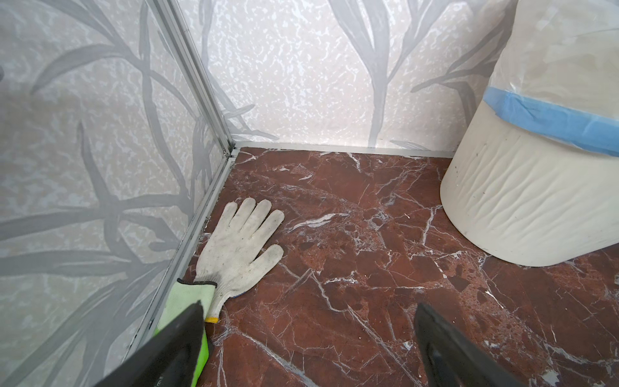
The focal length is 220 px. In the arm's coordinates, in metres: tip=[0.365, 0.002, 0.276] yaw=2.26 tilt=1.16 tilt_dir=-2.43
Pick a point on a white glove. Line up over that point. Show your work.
White glove: pixel (226, 265)
Where the gripper would land: (317, 363)
Offset right in the image: about -0.151 m
Offset up in the image: about 0.130 m
Image right, in the arm's axes = (cos(yaw), sin(yaw)) = (cos(2.26), sin(2.26)) = (-0.636, 0.772)
Image up, in the arm's axes = (-sin(yaw), cos(yaw)) = (-0.772, -0.636)
Move = offset right * image right + offset up * image up = -0.151 * (-0.636, 0.772) + 0.130 * (-0.772, -0.636) = (-0.004, -0.199) m
Goal = tip + move = (0.365, 0.002) + (-0.004, -0.199) = (0.361, -0.197) m
Distance to move = sqrt((-0.004)^2 + (-0.199)^2) = 0.199 m
Lined up to begin with (within 0.02 m)? 0.199 >= 0.02, so no
